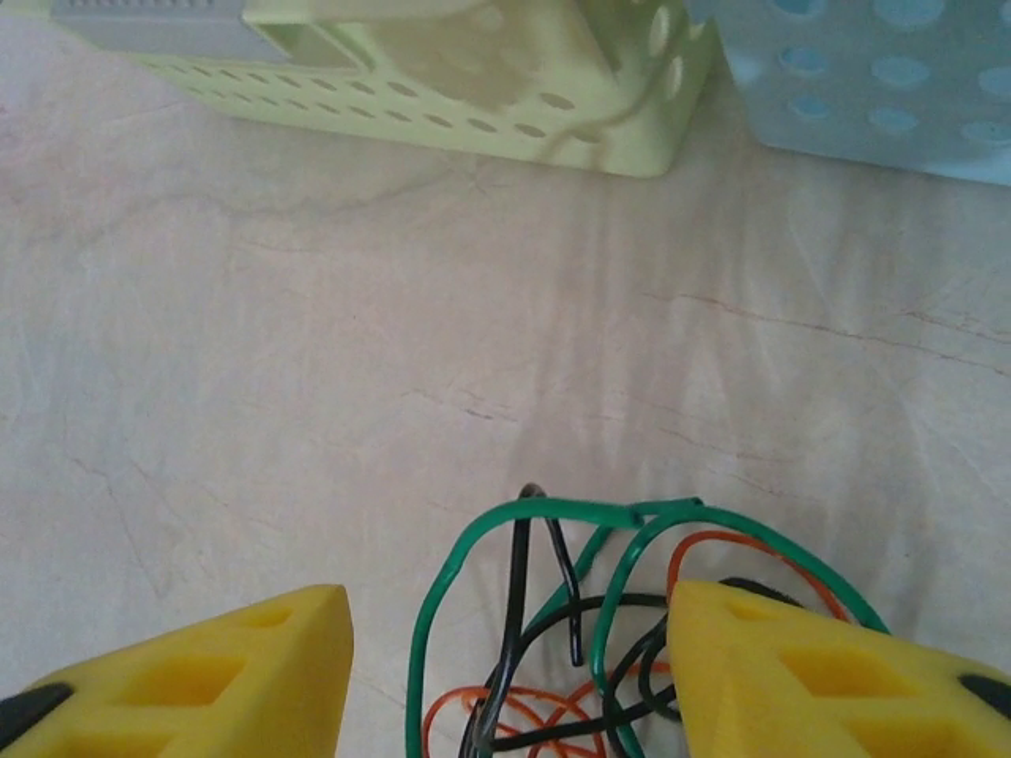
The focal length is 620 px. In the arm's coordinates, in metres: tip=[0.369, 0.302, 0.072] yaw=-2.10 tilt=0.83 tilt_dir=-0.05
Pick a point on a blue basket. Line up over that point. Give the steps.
Blue basket: pixel (890, 82)
Going straight down, the gripper lands at: (606, 591)
Gap right in the picture ≈ 0.062 m
Gap up in the picture ≈ 0.082 m
Picture right, in the arm's axes = (cos(yaw), sin(yaw)) = (cos(-2.10), sin(-2.10)) = (-0.505, -0.863)
Picture up, in the arm's axes = (-sin(yaw), cos(yaw)) = (0.863, -0.505)
Move = gap right × picture right + gap up × picture up = 0.062 × (-0.505, -0.863) + 0.082 × (0.863, -0.505) = (0.039, -0.095) m
Target = tip + move = (0.369, 0.302) + (0.039, -0.095) = (0.408, 0.207) m
Length of the move = √(0.039² + (-0.095)²) = 0.103 m
Lined up to begin with (within 0.02 m)? 0.103 ≥ 0.02, so no
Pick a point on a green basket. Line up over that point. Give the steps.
Green basket: pixel (559, 82)
Going straight down, the gripper lands at: (606, 591)
Gap right in the picture ≈ 0.010 m, ignoring height (the point only appears left of the landing spot because of the viewpoint)
Gap up in the picture ≈ 0.095 m
Picture right, in the arm's axes = (cos(yaw), sin(yaw)) = (cos(-2.10), sin(-2.10)) = (-0.505, -0.863)
Picture up, in the arm's axes = (-sin(yaw), cos(yaw)) = (0.863, -0.505)
Move = gap right × picture right + gap up × picture up = 0.010 × (-0.505, -0.863) + 0.095 × (0.863, -0.505) = (0.077, -0.057) m
Target = tip + move = (0.369, 0.302) + (0.077, -0.057) = (0.446, 0.245) m
Length of the move = √(0.077² + (-0.057)²) = 0.096 m
Lined up to begin with (within 0.02 m)? 0.096 ≥ 0.02, so no
